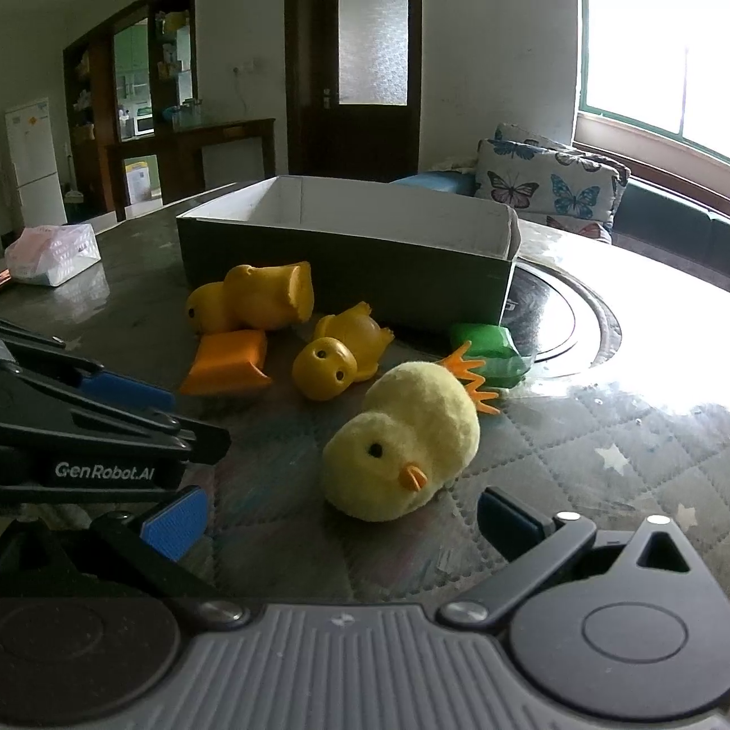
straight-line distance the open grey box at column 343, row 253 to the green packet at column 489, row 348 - 0.12 metres
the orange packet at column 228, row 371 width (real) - 0.04 metres
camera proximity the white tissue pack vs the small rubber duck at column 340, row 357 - The small rubber duck
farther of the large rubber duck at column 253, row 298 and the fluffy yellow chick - The large rubber duck
